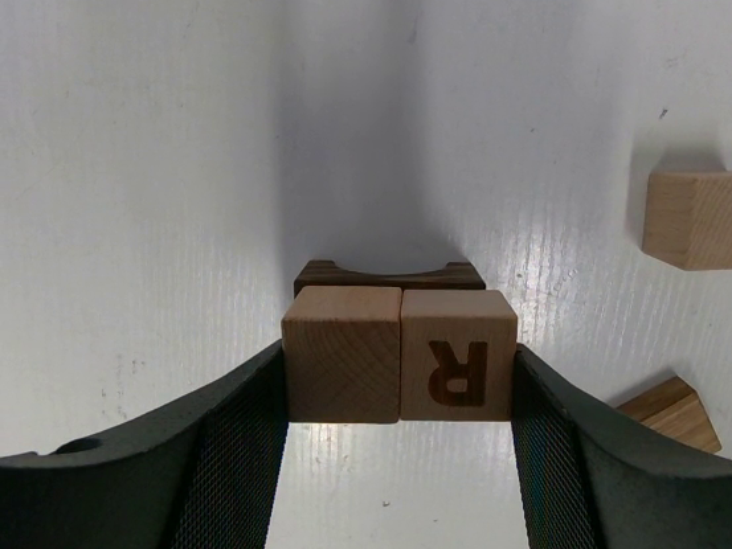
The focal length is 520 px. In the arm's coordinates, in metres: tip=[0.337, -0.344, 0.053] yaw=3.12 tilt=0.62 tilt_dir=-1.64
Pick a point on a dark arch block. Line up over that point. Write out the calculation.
Dark arch block: at (388, 275)
Going straight down, the gripper lands at: (401, 351)
Error right in the picture ≈ -0.005 m
Error up in the picture ≈ 0.013 m
Picture right, in the arm's axes = (cos(yaw), sin(yaw)) = (cos(3.12), sin(3.12)) = (-1.000, 0.022)
Picture up, in the arm's axes = (-sin(yaw), cos(yaw)) = (-0.022, -1.000)
Move = error right × picture right + error up × picture up = -0.005 × (-1.000, 0.022) + 0.013 × (-0.022, -1.000) = (0.005, -0.013) m
Goal = tip + move = (0.337, -0.344) + (0.005, -0.013) = (0.342, -0.357) m
Length of the move = √(0.005² + (-0.013)²) = 0.014 m
Lined up before the move (within 0.02 m)? 0.014 < 0.02, so yes
